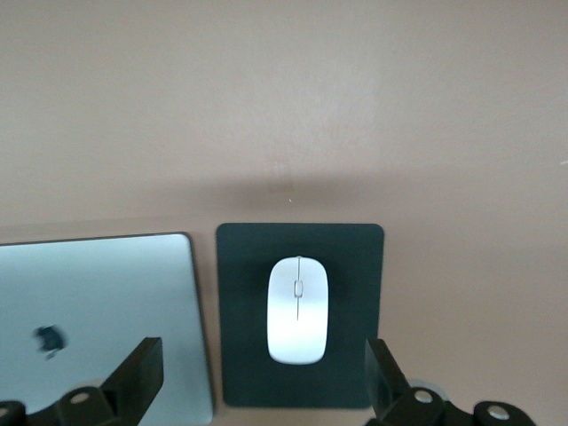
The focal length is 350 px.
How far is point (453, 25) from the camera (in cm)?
29.5
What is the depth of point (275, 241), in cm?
33.5
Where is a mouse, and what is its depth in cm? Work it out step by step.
Pixel: (296, 303)
Edges: (297, 256), (297, 364)
Span in the image = 364 - 256 = 108 px
Physical span ≈ 11.1 cm
Distance = focal length × physical span / span in the image = 350 × 11.1 / 108 = 36.0 cm
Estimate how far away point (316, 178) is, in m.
0.323
